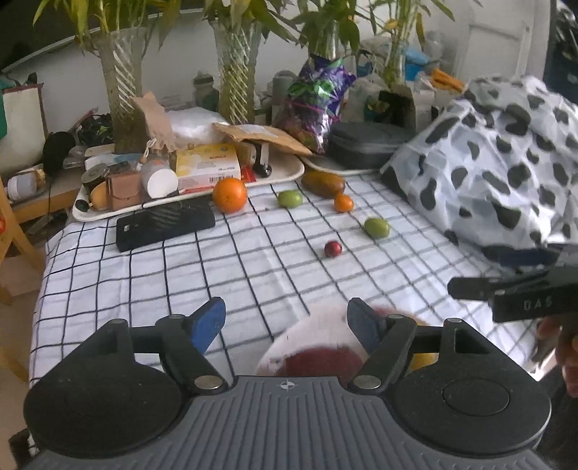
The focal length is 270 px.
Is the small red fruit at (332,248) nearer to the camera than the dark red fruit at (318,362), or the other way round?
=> the dark red fruit
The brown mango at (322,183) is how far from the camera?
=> 43.1 centimeters
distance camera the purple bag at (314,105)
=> 47.1 centimeters
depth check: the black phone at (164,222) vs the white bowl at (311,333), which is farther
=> the black phone
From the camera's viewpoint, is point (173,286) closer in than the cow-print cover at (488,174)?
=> yes
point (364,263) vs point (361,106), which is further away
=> point (361,106)
